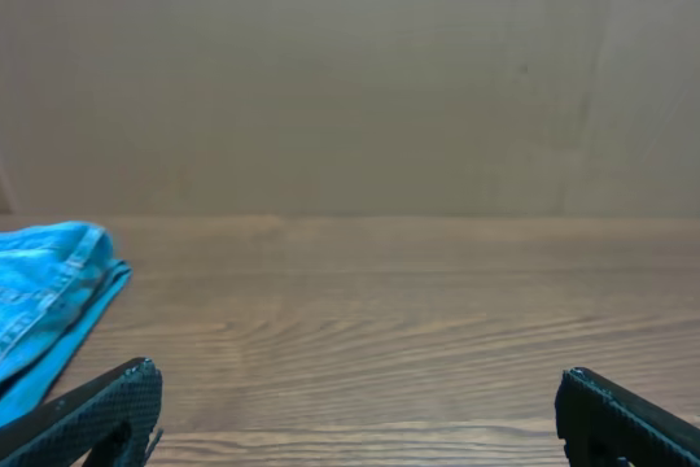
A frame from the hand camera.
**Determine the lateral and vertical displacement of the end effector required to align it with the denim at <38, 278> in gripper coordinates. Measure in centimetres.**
You'd move 27.9 centimeters left and 12.0 centimeters down.

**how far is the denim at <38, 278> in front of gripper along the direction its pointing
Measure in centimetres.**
23.3 centimeters from the fingertips.

